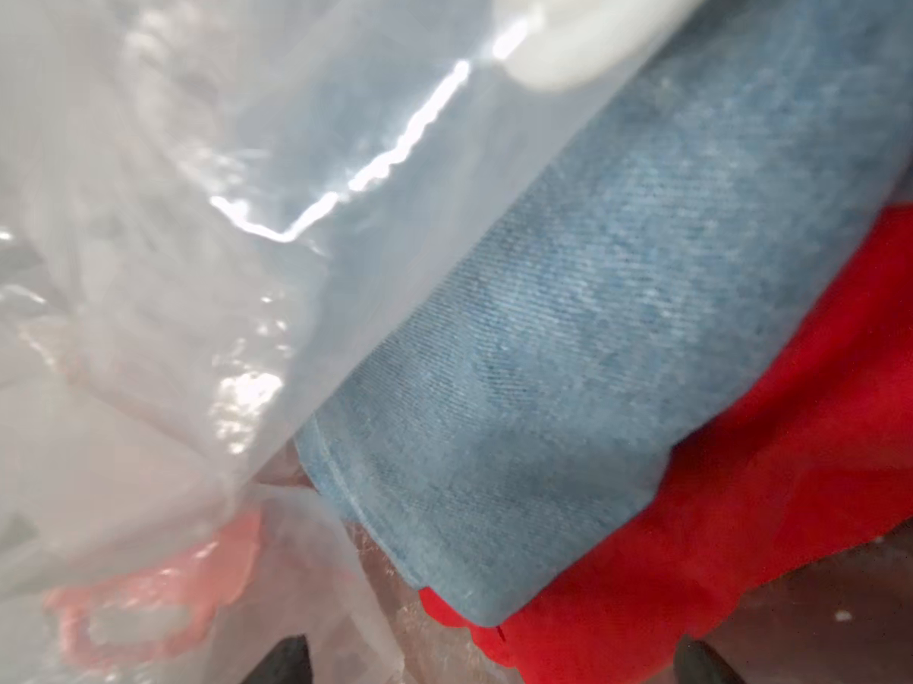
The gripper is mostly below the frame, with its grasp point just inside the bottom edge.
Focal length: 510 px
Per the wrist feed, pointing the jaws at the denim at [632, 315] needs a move up.
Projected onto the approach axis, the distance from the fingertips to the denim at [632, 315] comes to 2.1 centimetres.
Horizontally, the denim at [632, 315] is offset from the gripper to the right.
